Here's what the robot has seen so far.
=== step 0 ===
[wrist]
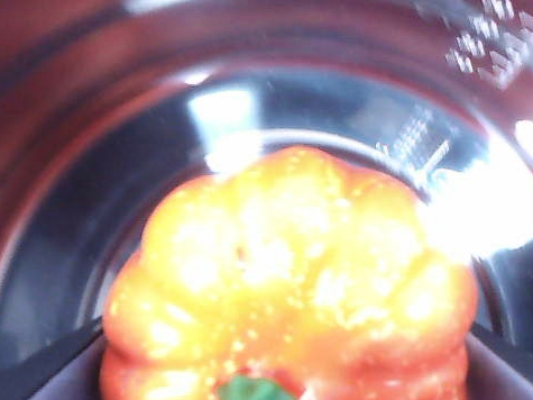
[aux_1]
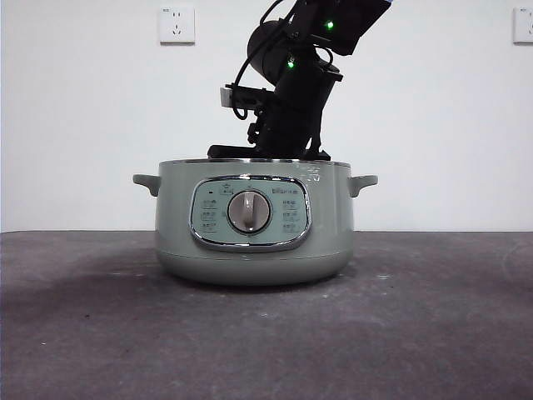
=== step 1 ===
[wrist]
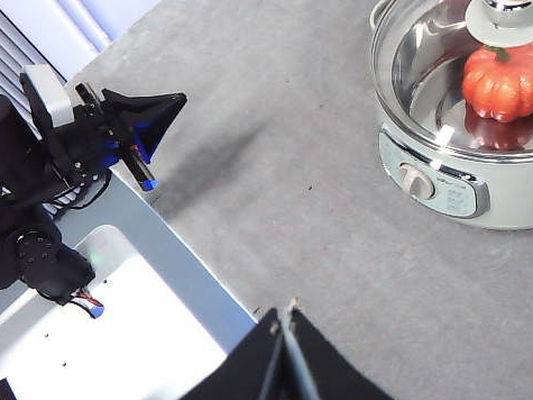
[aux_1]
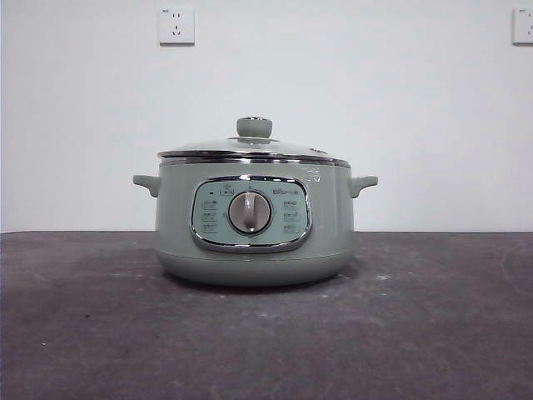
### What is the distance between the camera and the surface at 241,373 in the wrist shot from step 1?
9.2 cm

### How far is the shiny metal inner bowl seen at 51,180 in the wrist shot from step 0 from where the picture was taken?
15.8 cm

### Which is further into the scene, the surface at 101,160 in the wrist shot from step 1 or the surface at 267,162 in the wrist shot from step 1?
the surface at 267,162 in the wrist shot from step 1

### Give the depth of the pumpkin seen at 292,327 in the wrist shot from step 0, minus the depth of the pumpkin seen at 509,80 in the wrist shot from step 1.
-36.0 cm

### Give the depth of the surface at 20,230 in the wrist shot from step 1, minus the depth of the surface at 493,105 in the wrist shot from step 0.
34.0 cm

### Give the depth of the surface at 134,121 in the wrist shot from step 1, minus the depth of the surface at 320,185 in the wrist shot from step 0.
40.5 cm

